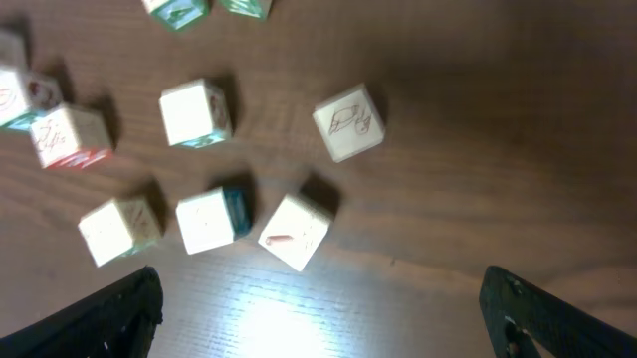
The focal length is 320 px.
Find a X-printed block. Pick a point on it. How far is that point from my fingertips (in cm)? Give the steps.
Where the fingertips would meet: pixel (314, 296), depth ~ 9.5 cm
X-printed block: pixel (70, 133), depth ~ 20.0 cm
Forward = object depth - fingertip depth = 20.0 - 9.5 = 10.5 cm
Right of the fingertips ~ -15.3 cm
Down from the fingertips ~ -6.2 cm
Distance = sqrt(forward**2 + right**2 + down**2) = sqrt(10.5**2 + (-15.3)**2 + (-6.2)**2) = 19.6 cm
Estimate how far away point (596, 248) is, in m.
0.184
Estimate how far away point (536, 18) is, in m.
0.188
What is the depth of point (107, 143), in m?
0.226
